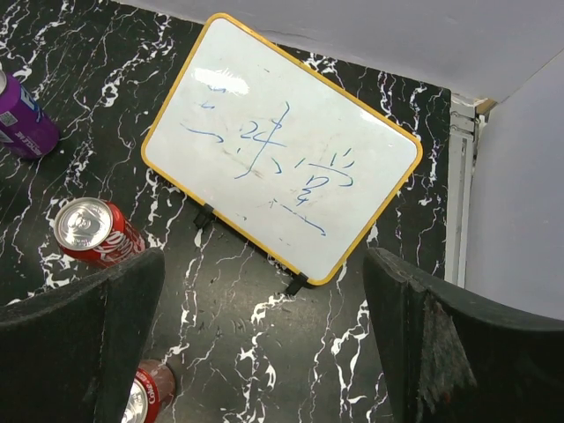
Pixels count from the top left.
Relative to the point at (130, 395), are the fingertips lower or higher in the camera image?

Higher

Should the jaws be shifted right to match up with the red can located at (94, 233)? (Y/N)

N

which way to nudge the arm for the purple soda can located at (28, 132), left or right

Left

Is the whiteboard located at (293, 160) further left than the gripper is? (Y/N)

N

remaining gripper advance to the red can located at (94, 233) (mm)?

About 118 mm

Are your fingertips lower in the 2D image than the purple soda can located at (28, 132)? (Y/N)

Y

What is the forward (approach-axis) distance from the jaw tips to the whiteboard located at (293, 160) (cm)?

About 23.1 cm

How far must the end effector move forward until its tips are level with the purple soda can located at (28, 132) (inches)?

About 10.5 in

